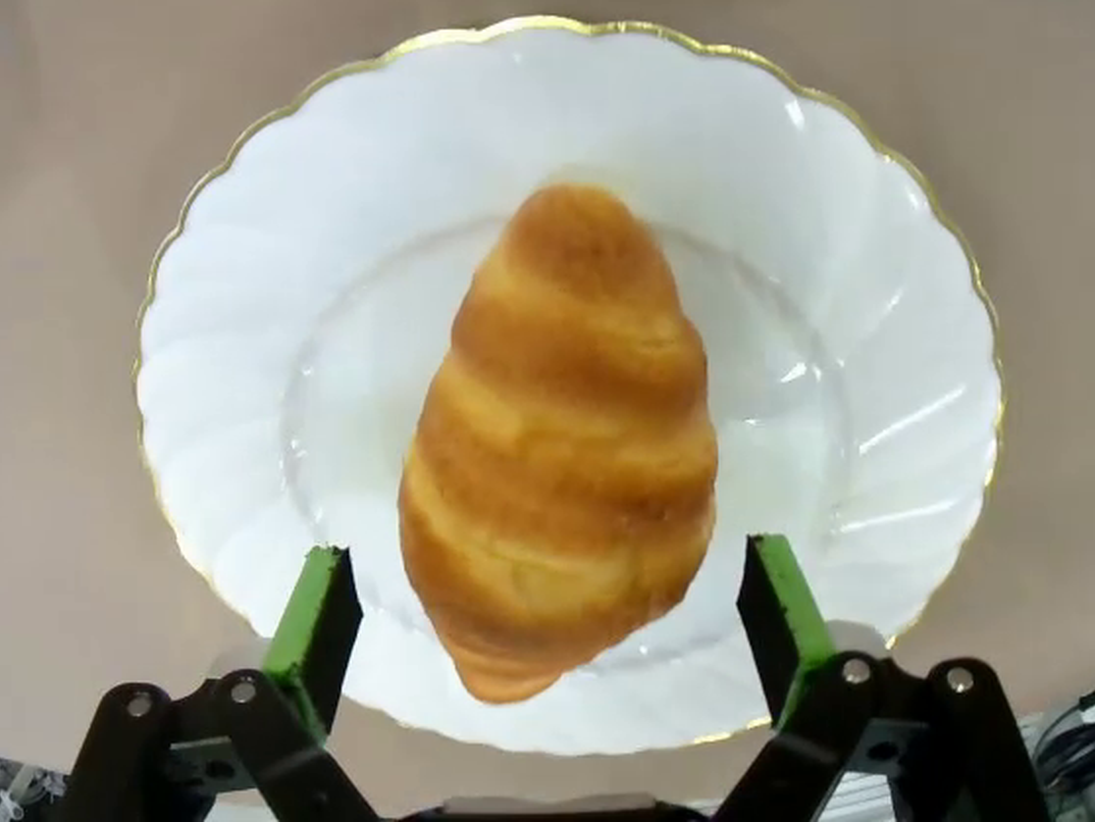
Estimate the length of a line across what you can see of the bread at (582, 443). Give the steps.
Physical size ≈ 6.2 cm
Edge pixels: (411, 443), (717, 443)
Size in pixels = 717 - 411 = 306 px
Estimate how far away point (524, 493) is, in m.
0.124
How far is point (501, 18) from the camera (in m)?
0.128
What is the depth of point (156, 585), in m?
0.227
